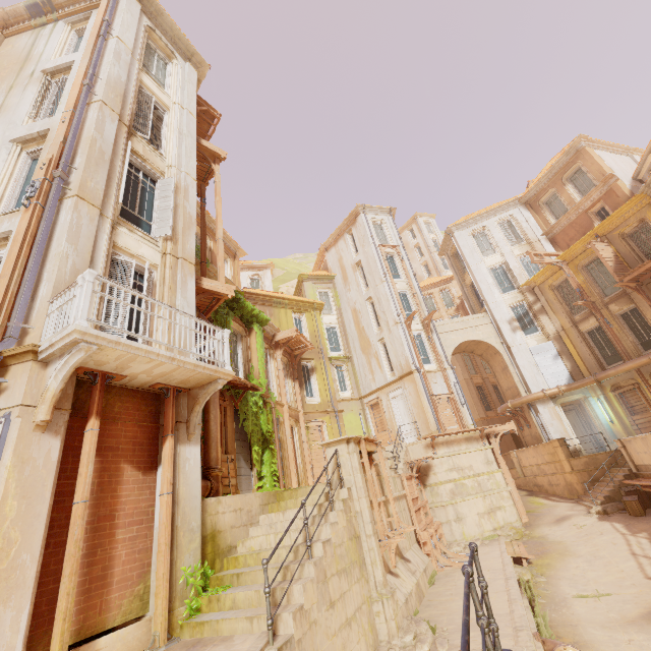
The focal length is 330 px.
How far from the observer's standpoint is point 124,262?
823cm

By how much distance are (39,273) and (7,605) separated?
526 centimetres

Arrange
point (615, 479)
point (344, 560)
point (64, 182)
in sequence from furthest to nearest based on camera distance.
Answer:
point (615, 479)
point (64, 182)
point (344, 560)

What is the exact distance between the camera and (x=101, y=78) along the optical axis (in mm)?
9547

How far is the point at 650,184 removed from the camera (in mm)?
17828

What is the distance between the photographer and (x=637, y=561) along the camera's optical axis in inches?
433

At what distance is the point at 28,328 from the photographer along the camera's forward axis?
18.4 ft

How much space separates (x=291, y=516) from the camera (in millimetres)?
8211

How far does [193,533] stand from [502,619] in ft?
24.0

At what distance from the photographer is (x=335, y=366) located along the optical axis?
2736 centimetres

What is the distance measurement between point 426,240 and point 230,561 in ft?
174

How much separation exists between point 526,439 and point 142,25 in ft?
104

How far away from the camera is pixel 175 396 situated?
281 inches

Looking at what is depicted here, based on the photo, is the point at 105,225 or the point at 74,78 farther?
the point at 74,78

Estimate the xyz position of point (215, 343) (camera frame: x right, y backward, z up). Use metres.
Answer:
(-2.72, -8.02, -0.44)

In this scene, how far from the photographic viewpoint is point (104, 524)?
553cm

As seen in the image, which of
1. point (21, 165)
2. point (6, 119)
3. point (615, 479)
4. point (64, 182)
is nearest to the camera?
point (64, 182)

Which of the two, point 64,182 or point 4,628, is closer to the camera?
point 4,628

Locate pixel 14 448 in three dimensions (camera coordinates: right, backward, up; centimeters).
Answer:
(-441, -462, -174)

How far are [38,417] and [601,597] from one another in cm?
1529

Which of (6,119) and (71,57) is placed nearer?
(6,119)

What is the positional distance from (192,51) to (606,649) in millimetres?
25194

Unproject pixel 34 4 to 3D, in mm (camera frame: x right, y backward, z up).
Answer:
(-11422, -12758, 12578)
